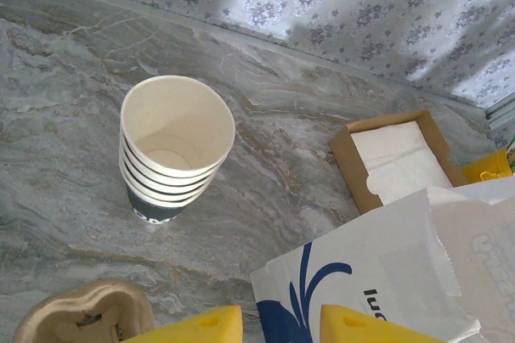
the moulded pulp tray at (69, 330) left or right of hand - Left
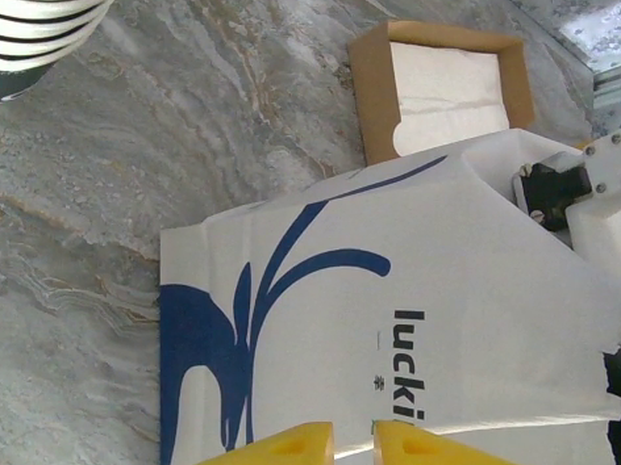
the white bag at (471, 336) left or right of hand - Right
